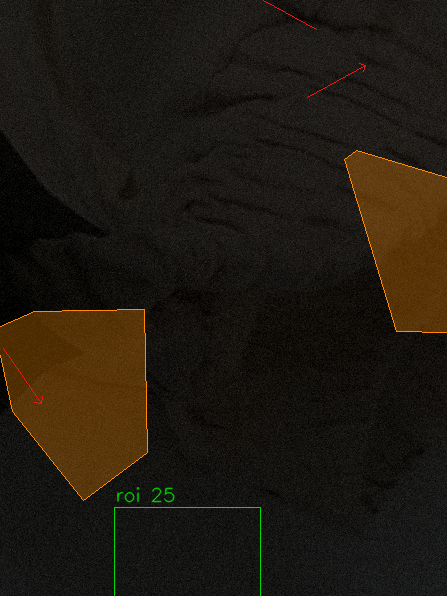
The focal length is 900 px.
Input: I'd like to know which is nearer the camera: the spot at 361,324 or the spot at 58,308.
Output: The spot at 58,308
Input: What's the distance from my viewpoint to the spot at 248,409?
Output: Approximately 20.9 cm
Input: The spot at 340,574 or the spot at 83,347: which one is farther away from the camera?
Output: The spot at 340,574
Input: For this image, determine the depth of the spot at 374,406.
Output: Approximately 20.6 cm
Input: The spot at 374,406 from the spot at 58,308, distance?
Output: Approximately 11.1 cm
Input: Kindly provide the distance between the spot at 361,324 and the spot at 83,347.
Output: Approximately 9.7 cm
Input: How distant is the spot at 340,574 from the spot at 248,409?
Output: Approximately 4.9 cm
